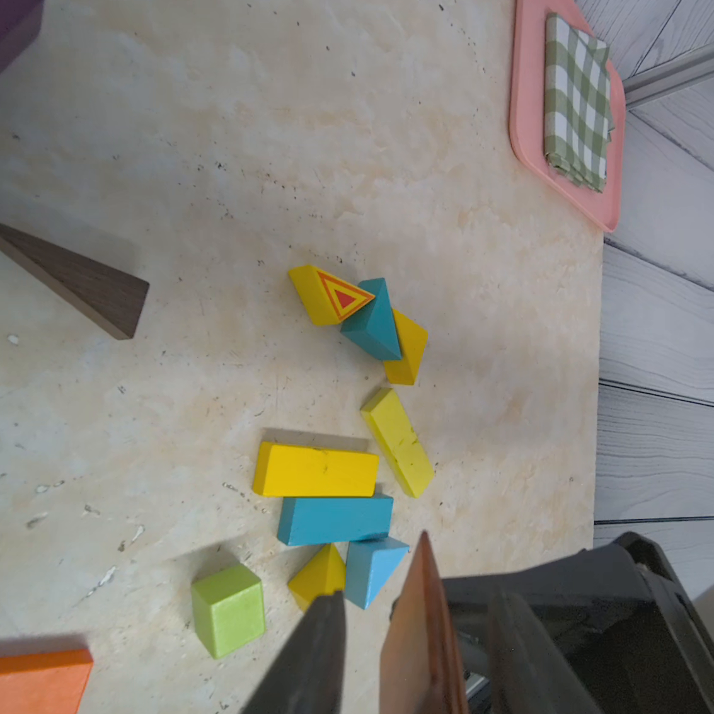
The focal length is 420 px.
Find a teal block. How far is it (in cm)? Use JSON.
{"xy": [368, 328], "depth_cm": 29.0}
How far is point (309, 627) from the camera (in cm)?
8.0
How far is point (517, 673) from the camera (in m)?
0.073
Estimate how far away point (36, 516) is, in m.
0.192
